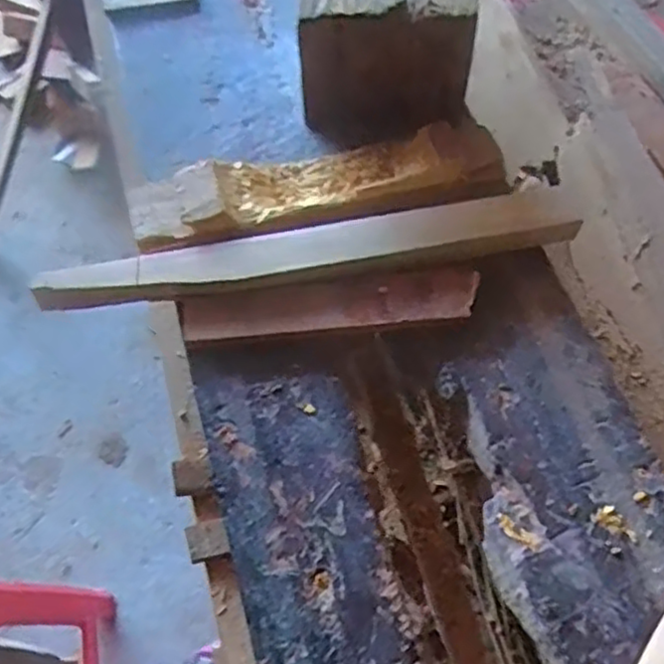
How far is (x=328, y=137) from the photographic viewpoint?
838mm

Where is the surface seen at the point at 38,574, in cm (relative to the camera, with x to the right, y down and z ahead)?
(-52.1, 42.9, 124.8)

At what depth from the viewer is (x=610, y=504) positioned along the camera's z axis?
625 mm

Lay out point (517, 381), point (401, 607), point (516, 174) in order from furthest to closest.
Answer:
point (516, 174), point (517, 381), point (401, 607)

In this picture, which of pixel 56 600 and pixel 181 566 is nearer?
pixel 56 600

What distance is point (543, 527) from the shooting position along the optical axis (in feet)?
2.027

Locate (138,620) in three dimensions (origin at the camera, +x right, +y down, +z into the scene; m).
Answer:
(-0.336, 0.502, 1.224)

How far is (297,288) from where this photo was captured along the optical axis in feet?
2.347

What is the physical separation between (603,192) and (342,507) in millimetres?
721

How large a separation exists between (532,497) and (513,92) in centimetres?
82.1

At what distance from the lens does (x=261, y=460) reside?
64.7 cm

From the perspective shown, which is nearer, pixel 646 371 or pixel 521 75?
pixel 646 371

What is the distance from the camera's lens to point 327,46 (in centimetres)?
74.4

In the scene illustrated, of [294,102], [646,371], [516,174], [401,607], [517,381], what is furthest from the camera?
[516,174]

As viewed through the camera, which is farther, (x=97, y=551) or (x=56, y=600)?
(x=97, y=551)

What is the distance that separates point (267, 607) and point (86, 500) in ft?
2.726

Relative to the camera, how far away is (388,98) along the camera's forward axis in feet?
2.594

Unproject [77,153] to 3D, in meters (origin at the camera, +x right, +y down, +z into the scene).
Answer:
(-0.609, -0.426, 1.681)

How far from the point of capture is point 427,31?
72.1 cm

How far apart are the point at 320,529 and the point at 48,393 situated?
0.997 meters

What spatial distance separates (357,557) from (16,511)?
0.951 metres

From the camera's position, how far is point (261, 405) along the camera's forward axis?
2.198 ft

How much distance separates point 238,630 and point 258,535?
10.1 cm
